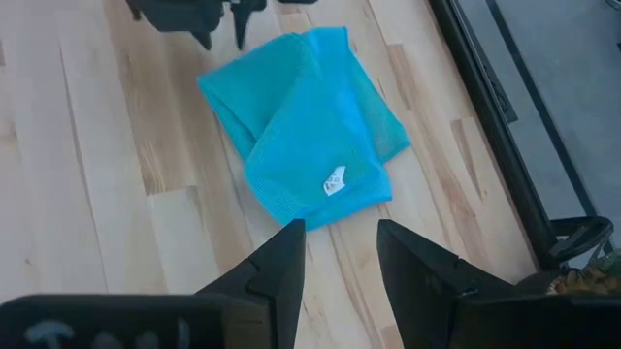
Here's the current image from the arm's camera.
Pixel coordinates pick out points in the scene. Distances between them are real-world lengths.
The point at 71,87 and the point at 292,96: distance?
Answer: 8.1 inches.
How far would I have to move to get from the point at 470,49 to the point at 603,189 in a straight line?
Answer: 73.3 inches.
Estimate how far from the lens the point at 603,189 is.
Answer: 65.9 inches.
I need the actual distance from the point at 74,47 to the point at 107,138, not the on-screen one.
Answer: 3.9 inches.
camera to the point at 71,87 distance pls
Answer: 11.3 inches.
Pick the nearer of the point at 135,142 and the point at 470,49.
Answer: The point at 135,142.
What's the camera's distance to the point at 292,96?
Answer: 12.8 inches.
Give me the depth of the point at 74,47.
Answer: 11.7 inches.
